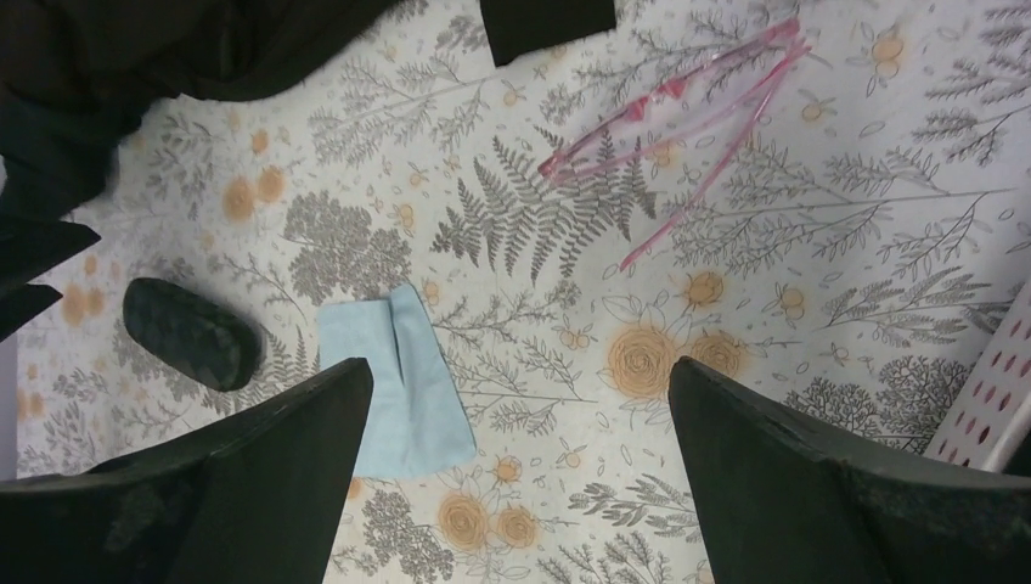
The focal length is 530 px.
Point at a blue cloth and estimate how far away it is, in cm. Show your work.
Position in the image: (417, 438)
Edge pixels: (366, 302), (419, 475)
Span in pixels = sqrt((419 - 366)^2 + (475 - 302)^2) = 181 px
True span: about 13.3 cm
Depth = focal length * true span / span in pixels = 530 * 13.3 / 181 = 38.9 cm
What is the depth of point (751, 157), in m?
0.284
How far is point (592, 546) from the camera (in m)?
0.328
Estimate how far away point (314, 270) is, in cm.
41.7
